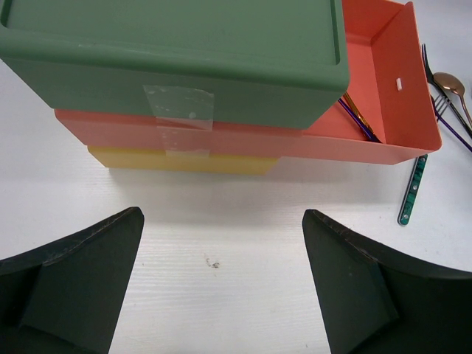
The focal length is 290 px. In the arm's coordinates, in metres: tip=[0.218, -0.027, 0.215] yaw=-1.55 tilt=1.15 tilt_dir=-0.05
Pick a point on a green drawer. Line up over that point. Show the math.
Green drawer: pixel (248, 62)
Spot straight below the gripper: (200, 239)
Offset right in the picture: about 0.012 m
Offset up in the picture: about 0.085 m
Picture right, in the arm's axes = (cos(yaw), sin(yaw)) = (cos(-1.55), sin(-1.55)) = (0.021, -1.000)
Picture up, in the arm's axes = (-sin(yaw), cos(yaw)) = (1.000, 0.021)
Move = offset right * picture right + offset up * picture up = 0.012 * (0.021, -1.000) + 0.085 * (1.000, 0.021) = (0.085, -0.010) m
New position = tip + move = (0.218, -0.027) + (0.085, -0.010) = (0.303, -0.037) m
Length of the move = sqrt(0.085^2 + (-0.010)^2) = 0.086 m
Lined up before the move (within 0.02 m)? 0.086 >= 0.02, so no
